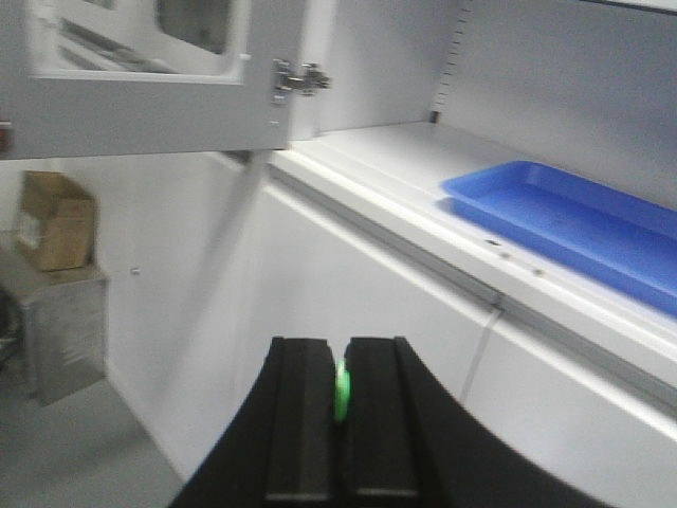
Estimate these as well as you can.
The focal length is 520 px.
Q1. Which has the lower depth value, the surface at (396, 139) or the surface at (605, 260)?
A1. The surface at (605, 260)

Q2. So how far away from us is the surface at (96, 441) in this picture? Give it in millimetres. No need to be exact.
A2. 1420 mm

Q3. How far apart are the surface at (396, 139) and the surface at (57, 147) in real space, point to point? Give it in millimetres. No need to be exact.
A3. 539 mm

Q4. Which is nearer in depth, the surface at (233, 100) or the surface at (57, 147)?
A4. The surface at (57, 147)

Q5. Out of the surface at (106, 440) and the surface at (103, 73), which is closer in?
A5. The surface at (103, 73)

Q6. Between the surface at (106, 440) and the surface at (96, 441), what's the distance? Give it in millimetres. No need to be exact.
A6. 24 mm

